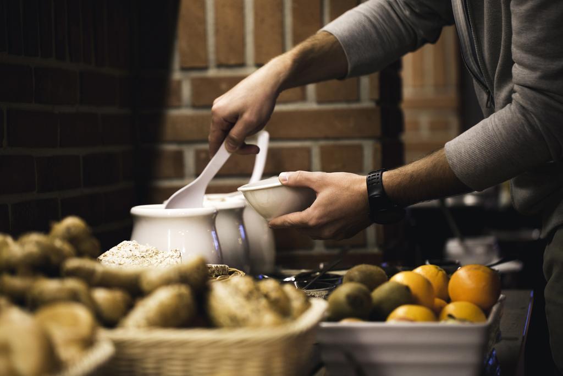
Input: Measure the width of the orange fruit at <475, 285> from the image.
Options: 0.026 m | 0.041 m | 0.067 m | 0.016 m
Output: 0.067 m
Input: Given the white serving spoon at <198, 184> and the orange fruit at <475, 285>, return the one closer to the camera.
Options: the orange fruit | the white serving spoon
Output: the orange fruit
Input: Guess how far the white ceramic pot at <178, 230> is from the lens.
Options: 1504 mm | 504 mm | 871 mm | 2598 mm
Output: 1504 mm
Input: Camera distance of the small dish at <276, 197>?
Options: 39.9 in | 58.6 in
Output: 58.6 in
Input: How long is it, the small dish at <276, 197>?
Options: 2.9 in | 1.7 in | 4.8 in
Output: 4.8 in
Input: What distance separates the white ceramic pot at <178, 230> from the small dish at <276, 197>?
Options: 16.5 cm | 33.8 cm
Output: 16.5 cm
